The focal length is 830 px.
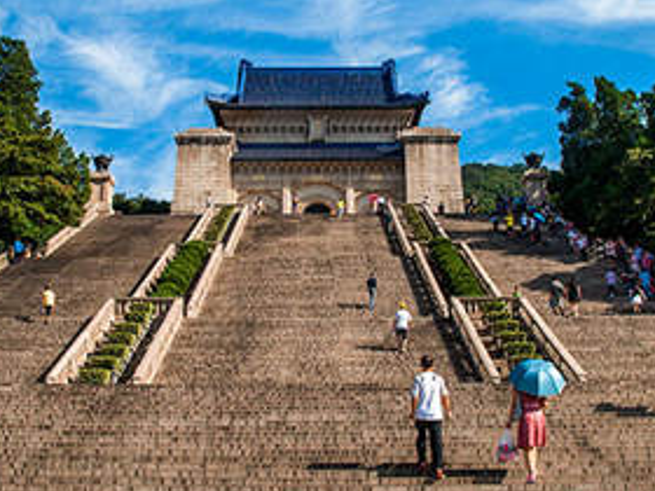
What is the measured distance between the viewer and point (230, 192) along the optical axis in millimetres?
49076

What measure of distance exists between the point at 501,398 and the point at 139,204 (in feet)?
157

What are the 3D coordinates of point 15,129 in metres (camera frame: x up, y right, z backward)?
(4.69, -12.64, -32.99)

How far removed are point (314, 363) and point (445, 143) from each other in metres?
33.5

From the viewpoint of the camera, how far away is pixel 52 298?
22019 millimetres

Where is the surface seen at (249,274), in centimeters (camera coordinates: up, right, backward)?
(-92, -253, -2660)

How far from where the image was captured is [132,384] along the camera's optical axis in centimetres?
1442

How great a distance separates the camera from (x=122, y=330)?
1882 centimetres

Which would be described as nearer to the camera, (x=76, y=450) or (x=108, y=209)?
(x=76, y=450)

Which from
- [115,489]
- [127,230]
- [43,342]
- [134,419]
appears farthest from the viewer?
[127,230]

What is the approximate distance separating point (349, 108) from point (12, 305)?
3462cm

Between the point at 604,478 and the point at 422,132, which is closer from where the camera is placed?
the point at 604,478

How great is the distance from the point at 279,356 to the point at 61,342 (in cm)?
540

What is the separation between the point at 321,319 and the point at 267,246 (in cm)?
1024

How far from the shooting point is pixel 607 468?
10.4 meters

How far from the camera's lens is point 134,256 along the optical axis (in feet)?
100

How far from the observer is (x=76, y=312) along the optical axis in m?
22.9

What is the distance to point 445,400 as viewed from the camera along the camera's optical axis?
9.73 m

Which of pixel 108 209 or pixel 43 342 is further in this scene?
pixel 108 209

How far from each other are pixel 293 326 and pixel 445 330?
3.73m

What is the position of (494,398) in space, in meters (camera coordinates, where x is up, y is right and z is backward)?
(-2.43, 2.66, -13.40)

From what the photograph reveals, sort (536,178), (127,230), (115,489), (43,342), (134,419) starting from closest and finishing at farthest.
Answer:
(115,489) < (134,419) < (43,342) < (127,230) < (536,178)

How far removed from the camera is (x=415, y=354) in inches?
730
